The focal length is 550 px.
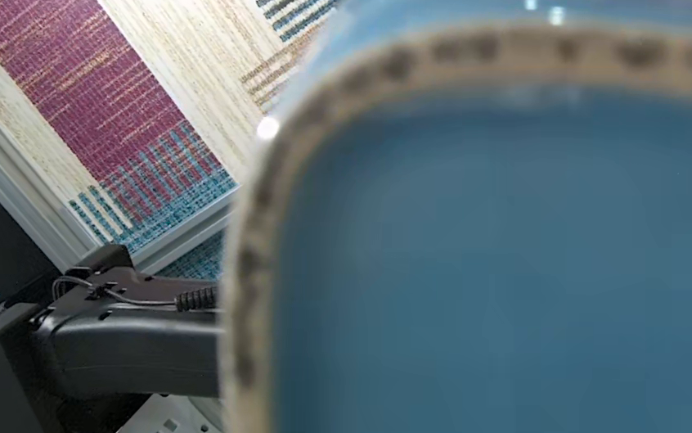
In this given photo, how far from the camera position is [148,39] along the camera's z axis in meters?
0.678

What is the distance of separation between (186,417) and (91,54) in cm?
42.4

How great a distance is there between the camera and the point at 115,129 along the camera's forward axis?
28.48 inches

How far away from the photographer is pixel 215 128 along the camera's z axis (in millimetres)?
697

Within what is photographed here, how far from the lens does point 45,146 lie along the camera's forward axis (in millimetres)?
749

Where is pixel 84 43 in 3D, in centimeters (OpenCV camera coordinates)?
(-27.0, -18.2, 69.6)

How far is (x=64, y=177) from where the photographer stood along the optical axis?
2.486ft

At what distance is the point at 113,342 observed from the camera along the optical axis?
36.7cm

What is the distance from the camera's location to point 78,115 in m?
0.727

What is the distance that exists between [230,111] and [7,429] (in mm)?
365

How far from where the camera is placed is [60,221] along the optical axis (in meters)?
0.774

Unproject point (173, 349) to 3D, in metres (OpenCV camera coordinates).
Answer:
(-0.086, 0.065, 0.349)

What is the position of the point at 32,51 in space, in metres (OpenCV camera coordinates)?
(-0.325, -0.175, 0.712)

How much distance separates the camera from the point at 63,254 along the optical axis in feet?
2.540
